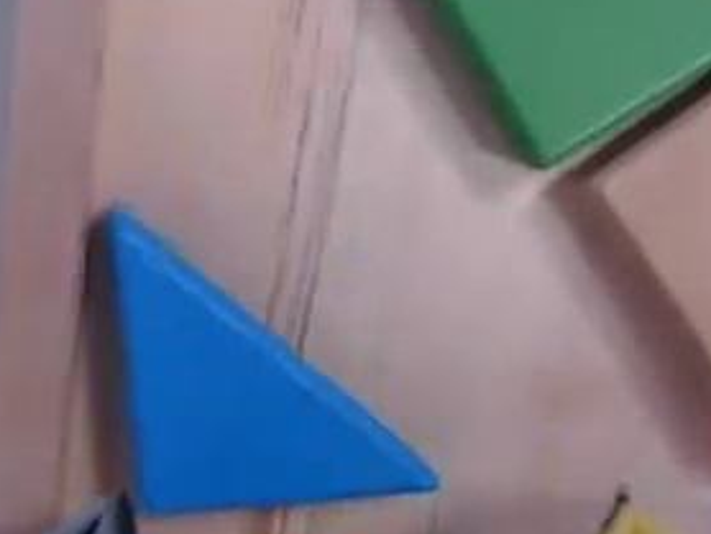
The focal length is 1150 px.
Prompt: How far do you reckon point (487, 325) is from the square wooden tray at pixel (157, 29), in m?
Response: 0.05m.

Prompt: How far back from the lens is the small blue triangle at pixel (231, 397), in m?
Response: 0.12m.

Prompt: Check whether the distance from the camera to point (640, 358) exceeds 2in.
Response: Yes.

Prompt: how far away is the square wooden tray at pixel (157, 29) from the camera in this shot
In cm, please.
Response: 12cm.

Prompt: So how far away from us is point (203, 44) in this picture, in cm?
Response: 13cm.

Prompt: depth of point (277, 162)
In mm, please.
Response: 129mm.

